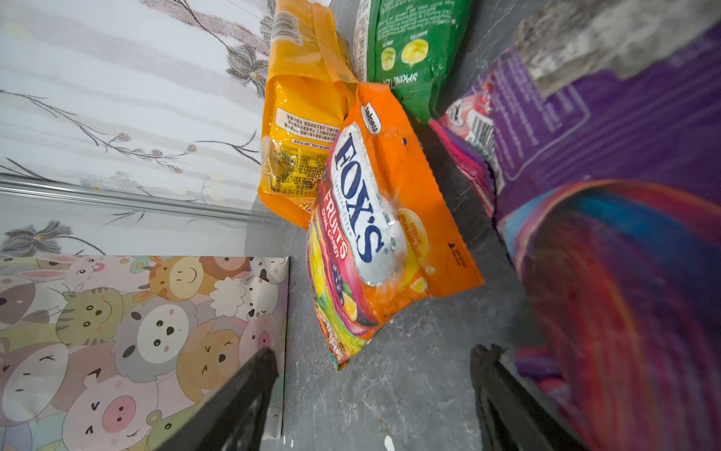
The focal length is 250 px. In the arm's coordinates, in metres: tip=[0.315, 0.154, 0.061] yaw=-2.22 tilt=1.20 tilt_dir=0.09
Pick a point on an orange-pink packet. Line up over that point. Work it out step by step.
Orange-pink packet: pixel (374, 218)
Where the gripper would land: (461, 348)
Offset right in the image: about 0.002 m
Offset up in the image: about 0.052 m
Image right, in the arm's axes = (cos(yaw), sin(yaw)) = (cos(-2.22), sin(-2.22)) = (-0.605, -0.797)
Image up, in the arm's axes = (-sin(yaw), cos(yaw)) = (0.797, -0.605)
Move = offset right * image right + offset up * image up = 0.002 * (-0.605, -0.797) + 0.052 * (0.797, -0.605) = (0.040, -0.033) m
Goal = tip + move = (0.315, 0.154) + (0.040, -0.033) = (0.355, 0.121) m
Length of the move = sqrt(0.040^2 + (-0.033)^2) = 0.052 m
Lined up before moving (within 0.02 m)? 0.052 >= 0.02, so no
